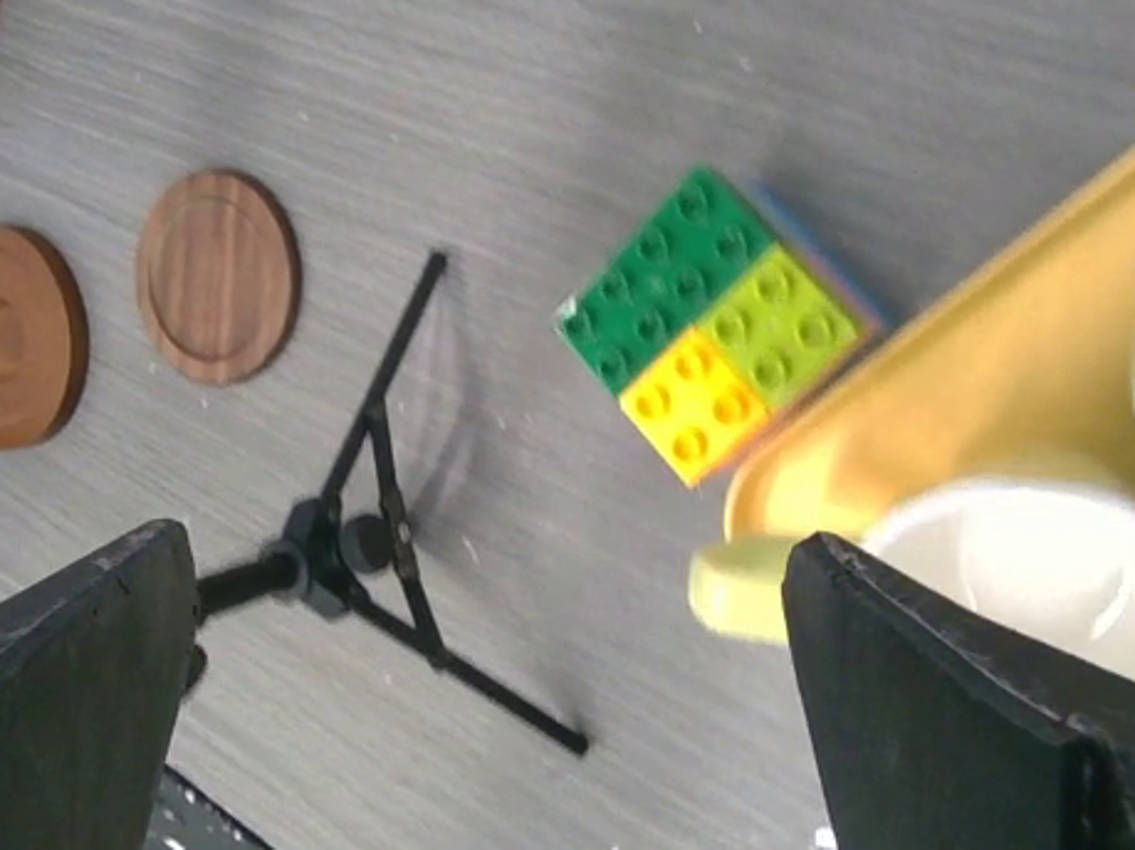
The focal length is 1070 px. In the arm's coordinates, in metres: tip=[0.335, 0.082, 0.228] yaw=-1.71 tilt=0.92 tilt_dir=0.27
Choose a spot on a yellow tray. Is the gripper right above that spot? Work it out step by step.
Yellow tray: pixel (997, 384)
Where the gripper would land: (810, 441)
Gap right in the picture ≈ 0.055 m
Gap up in the picture ≈ 0.019 m
Picture right, in the arm's axes = (cos(yaw), sin(yaw)) = (cos(-1.71), sin(-1.71)) = (-0.139, -0.990)
Picture up, in the arm's axes = (-sin(yaw), cos(yaw)) = (0.990, -0.139)
Move = gap right · picture right + gap up · picture up = 0.055 · (-0.139, -0.990) + 0.019 · (0.990, -0.139) = (0.011, -0.057) m
Target = tip + move = (0.335, 0.082) + (0.011, -0.057) = (0.346, 0.025) m
Length of the move = √(0.011² + (-0.057)²) = 0.058 m
Lined up (within 0.02 m)? 0.058 ≥ 0.02, so no
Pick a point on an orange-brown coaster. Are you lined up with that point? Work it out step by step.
Orange-brown coaster: pixel (8, 310)
Where the gripper would land: (810, 441)
Gap right in the picture ≈ -0.383 m
Gap up in the picture ≈ 0.050 m
Picture right, in the arm's axes = (cos(yaw), sin(yaw)) = (cos(-1.71), sin(-1.71)) = (-0.139, -0.990)
Picture up, in the arm's axes = (-sin(yaw), cos(yaw)) = (0.990, -0.139)
Move = gap right · picture right + gap up · picture up = -0.383 · (-0.139, -0.990) + 0.050 · (0.990, -0.139) = (0.103, 0.372) m
Target = tip + move = (0.335, 0.082) + (0.103, 0.372) = (0.438, 0.454) m
Length of the move = √(0.103² + 0.372²) = 0.386 m
Lined up (within 0.02 m)? 0.386 ≥ 0.02, so no
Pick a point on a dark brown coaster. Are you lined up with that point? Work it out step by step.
Dark brown coaster: pixel (218, 273)
Where the gripper would land: (810, 441)
Gap right in the picture ≈ -0.245 m
Gap up in the picture ≈ 0.063 m
Picture right, in the arm's axes = (cos(yaw), sin(yaw)) = (cos(-1.71), sin(-1.71)) = (-0.139, -0.990)
Picture up, in the arm's axes = (-sin(yaw), cos(yaw)) = (0.990, -0.139)
Move = gap right · picture right + gap up · picture up = -0.245 · (-0.139, -0.990) + 0.063 · (0.990, -0.139) = (0.096, 0.234) m
Target = tip + move = (0.335, 0.082) + (0.096, 0.234) = (0.431, 0.316) m
Length of the move = √(0.096² + 0.234²) = 0.253 m
Lined up (within 0.02 m)? 0.253 ≥ 0.02, so no
